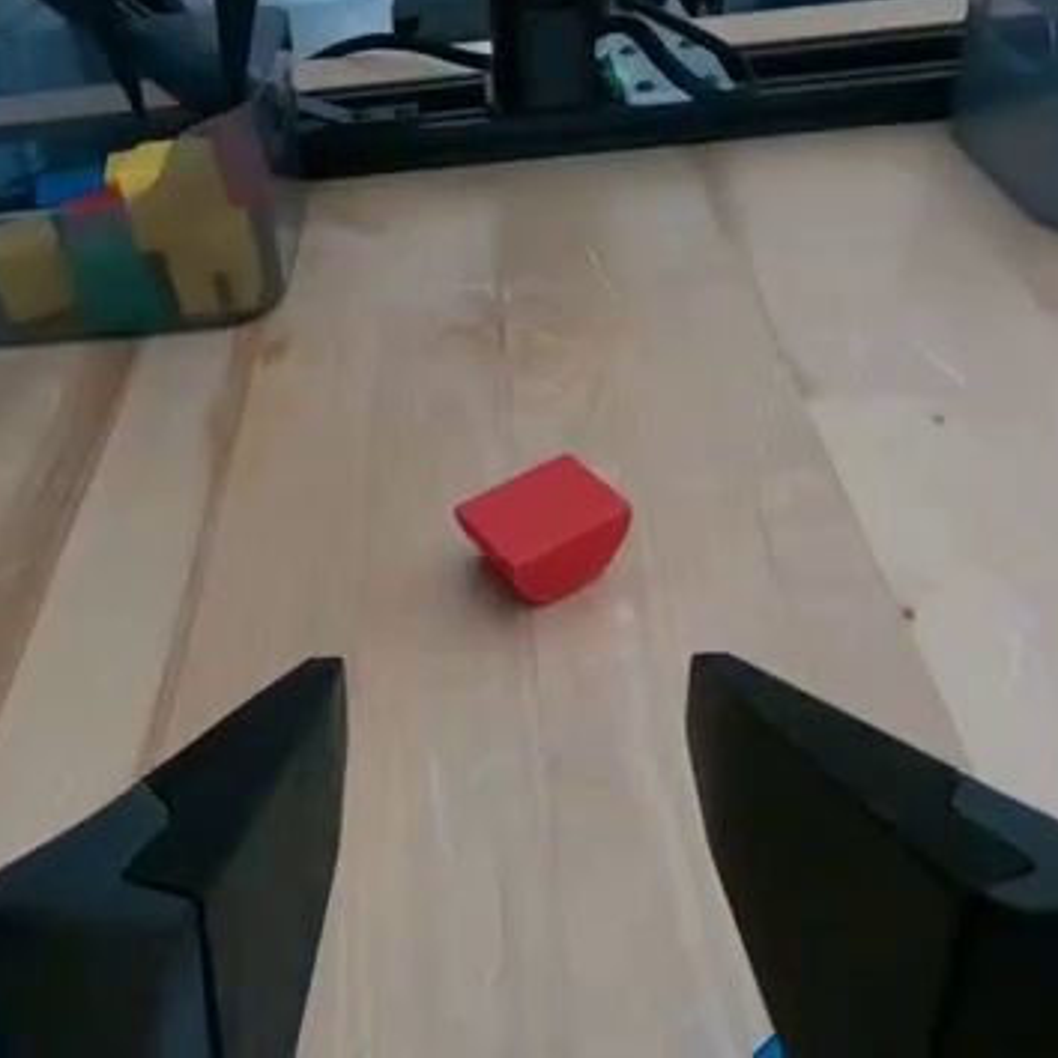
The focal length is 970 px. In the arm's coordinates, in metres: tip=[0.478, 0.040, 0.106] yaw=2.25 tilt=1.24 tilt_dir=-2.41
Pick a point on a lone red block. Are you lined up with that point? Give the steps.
Lone red block: at (539, 527)
Where the gripper would land if lowered vertically: below the picture
Offset right in the picture ≈ 0.009 m
Offset up in the picture ≈ 0.124 m
Picture right, in the arm's axes = (cos(yaw), sin(yaw)) = (cos(2.25), sin(2.25)) = (-0.628, 0.778)
Picture up, in the arm's axes = (-sin(yaw), cos(yaw)) = (-0.778, -0.628)
Move = offset right × picture right + offset up × picture up = 0.009 × (-0.628, 0.778) + 0.124 × (-0.778, -0.628) = (-0.102, -0.071) m
Target = tip + move = (0.478, 0.040) + (-0.102, -0.071) = (0.376, -0.031) m
Length of the move = √((-0.102)² + (-0.071)²) = 0.124 m
Lined up (within 0.02 m)? 0.124 ≥ 0.02, so no
